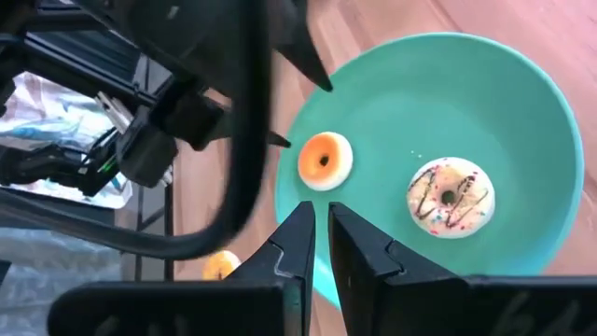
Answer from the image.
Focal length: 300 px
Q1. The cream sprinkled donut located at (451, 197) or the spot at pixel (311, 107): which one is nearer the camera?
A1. The cream sprinkled donut located at (451, 197).

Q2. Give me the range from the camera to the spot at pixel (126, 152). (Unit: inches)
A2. 6.6 inches.

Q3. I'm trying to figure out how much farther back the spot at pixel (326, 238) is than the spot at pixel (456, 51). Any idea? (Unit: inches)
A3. 1.3 inches.

